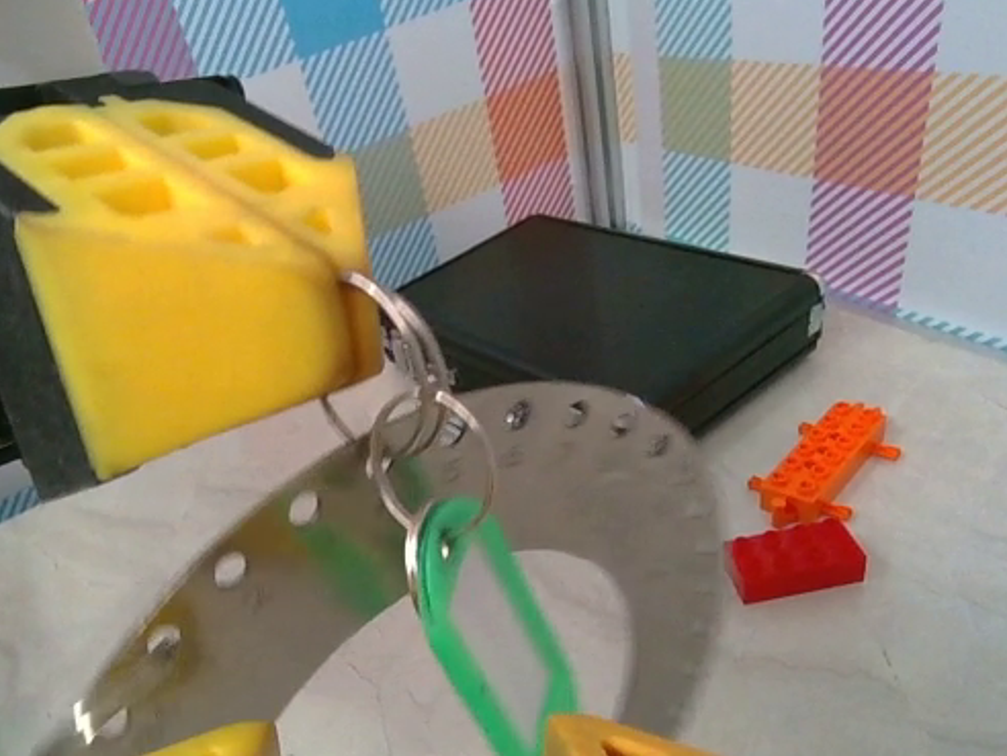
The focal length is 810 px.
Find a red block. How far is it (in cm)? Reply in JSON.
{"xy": [776, 564], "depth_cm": 42.7}
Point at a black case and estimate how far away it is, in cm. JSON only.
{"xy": [684, 328], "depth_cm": 54.3}
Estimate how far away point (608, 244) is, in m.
0.672
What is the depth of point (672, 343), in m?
0.533
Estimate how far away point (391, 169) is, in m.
0.774
